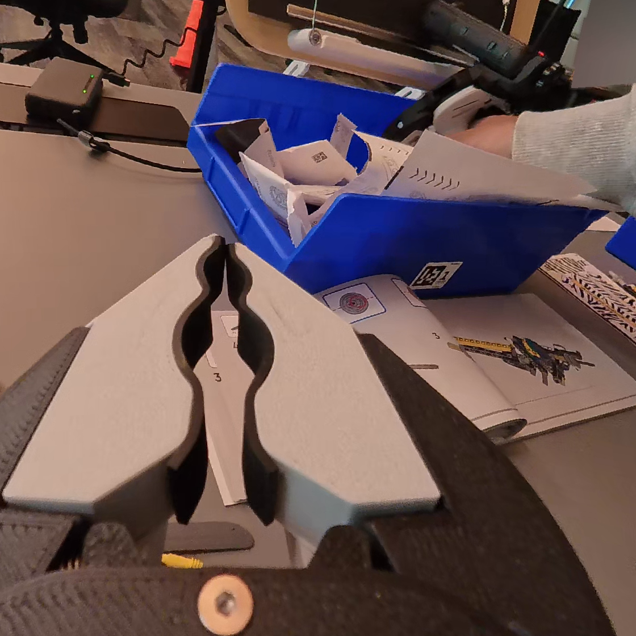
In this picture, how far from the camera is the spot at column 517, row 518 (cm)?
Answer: Maybe 7.1 cm.
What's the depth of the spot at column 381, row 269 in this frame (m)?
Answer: Depth: 0.346 m.
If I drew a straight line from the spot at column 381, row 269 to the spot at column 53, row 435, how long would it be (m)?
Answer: Around 0.296 m, point to point.
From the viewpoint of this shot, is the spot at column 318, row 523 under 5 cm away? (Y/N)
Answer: N
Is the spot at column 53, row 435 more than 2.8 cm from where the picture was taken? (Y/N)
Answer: Y
